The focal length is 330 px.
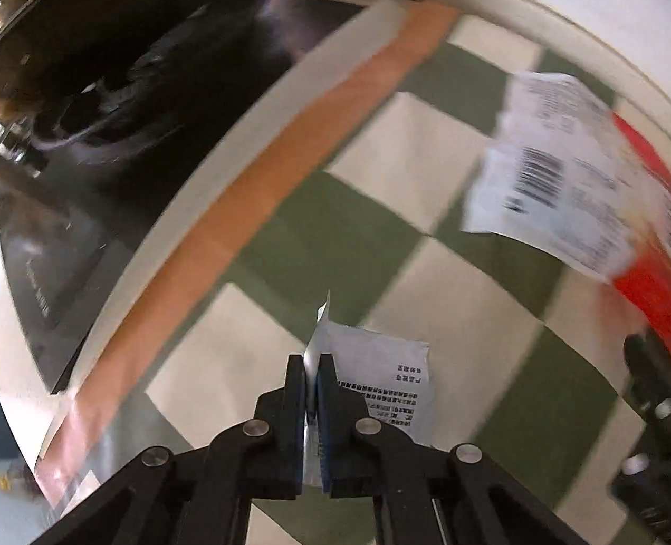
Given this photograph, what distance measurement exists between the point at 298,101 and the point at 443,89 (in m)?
0.106

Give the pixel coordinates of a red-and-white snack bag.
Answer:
[585, 200]

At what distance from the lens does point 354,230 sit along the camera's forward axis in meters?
0.172

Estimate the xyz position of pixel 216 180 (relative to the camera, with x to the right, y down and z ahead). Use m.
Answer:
(-0.075, -0.060, 0.189)

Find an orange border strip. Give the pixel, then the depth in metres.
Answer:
(252, 216), 0.179 metres

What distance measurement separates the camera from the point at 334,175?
0.183 metres

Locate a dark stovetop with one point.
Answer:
[105, 142]

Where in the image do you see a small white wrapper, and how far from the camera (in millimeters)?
(384,374), 129 millimeters

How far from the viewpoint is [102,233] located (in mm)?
189

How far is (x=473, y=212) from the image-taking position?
0.169m

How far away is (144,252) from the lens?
179 mm

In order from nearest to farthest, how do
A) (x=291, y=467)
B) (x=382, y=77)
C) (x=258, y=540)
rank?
(x=291, y=467), (x=258, y=540), (x=382, y=77)

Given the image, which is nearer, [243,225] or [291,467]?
[291,467]

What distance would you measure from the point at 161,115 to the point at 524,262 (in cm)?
25.2

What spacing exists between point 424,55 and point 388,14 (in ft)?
0.255

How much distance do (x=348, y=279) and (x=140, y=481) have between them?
134 millimetres

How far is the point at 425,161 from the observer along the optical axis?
0.181 meters

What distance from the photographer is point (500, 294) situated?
15.4 centimetres

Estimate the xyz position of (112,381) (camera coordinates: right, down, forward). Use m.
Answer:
(-0.138, 0.068, 0.156)

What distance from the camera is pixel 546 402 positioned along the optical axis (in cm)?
13.3

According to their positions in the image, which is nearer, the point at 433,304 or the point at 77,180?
the point at 433,304
